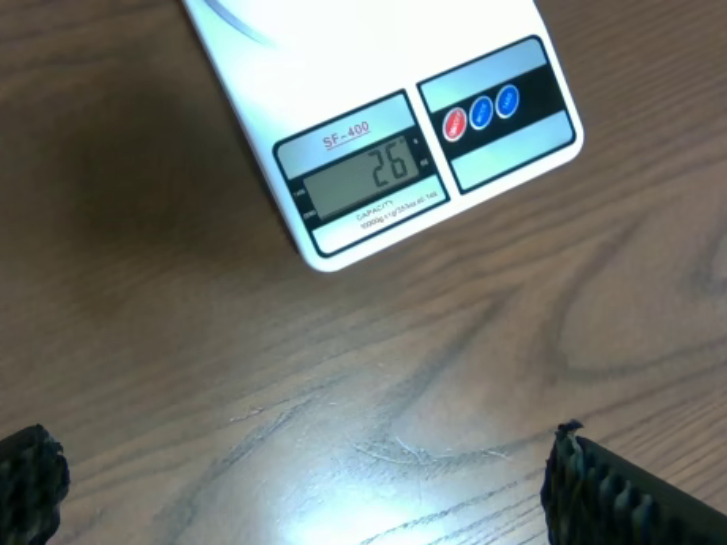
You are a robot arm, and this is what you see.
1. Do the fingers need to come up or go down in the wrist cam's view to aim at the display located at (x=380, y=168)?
up
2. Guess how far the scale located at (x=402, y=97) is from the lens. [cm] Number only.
23.3
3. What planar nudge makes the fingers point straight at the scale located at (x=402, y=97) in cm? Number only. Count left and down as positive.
[-4.3, -4.6]
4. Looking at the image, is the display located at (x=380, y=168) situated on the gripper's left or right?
right
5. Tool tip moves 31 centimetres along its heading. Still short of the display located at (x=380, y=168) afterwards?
Nope
